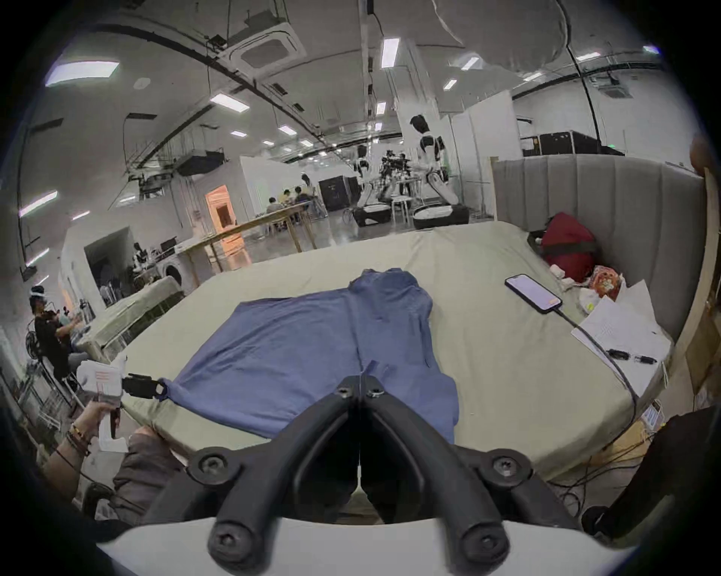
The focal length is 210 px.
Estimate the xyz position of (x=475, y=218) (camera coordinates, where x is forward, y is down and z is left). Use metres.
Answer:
(2.937, -1.110, -1.818)

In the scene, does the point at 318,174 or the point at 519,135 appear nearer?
the point at 519,135

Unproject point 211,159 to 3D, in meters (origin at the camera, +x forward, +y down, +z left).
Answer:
(4.968, -4.212, 4.867)

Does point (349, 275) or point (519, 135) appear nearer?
point (349, 275)

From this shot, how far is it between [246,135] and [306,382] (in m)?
9.16

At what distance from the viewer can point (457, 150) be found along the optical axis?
312.1 centimetres

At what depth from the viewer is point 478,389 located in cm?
26.3

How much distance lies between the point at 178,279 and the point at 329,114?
27.540 feet

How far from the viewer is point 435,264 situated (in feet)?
2.25

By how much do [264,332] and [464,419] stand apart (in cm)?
49.1

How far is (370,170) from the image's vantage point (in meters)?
3.44

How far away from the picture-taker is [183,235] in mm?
5959

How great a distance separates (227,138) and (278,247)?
5935 mm

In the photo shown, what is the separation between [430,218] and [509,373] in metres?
2.38

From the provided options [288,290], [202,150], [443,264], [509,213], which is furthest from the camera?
[202,150]

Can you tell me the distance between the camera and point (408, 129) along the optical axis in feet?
15.27

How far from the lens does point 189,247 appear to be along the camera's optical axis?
202.3cm

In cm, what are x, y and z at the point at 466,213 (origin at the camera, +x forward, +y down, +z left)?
(229.4, -91.8, -130.0)

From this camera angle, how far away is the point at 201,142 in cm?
511.3

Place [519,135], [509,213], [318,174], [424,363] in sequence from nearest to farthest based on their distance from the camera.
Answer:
[424,363]
[509,213]
[519,135]
[318,174]

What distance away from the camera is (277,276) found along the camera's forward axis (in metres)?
0.96

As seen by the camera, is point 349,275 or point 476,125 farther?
point 476,125

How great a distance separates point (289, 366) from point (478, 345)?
1.190ft
